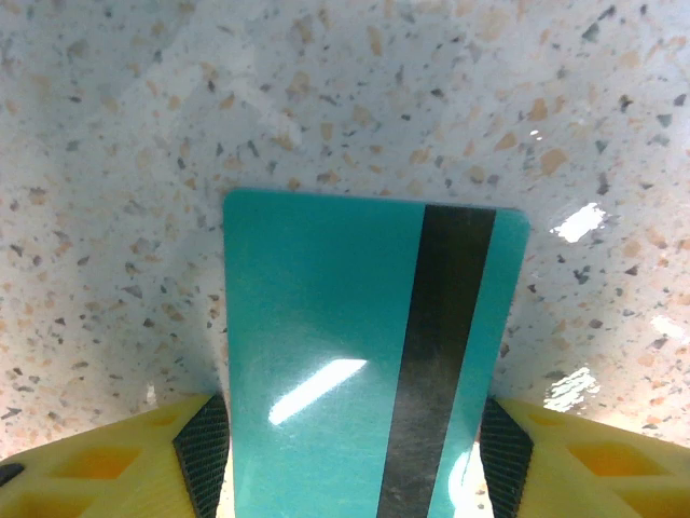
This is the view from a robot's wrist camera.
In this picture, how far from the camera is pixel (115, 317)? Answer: 8.2 cm
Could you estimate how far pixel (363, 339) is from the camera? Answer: 8.3 cm
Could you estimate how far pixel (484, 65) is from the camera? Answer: 6.4 cm
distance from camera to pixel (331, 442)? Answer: 9.4 cm
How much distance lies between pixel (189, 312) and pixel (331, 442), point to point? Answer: 4.3 cm
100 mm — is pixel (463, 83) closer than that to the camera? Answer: Yep
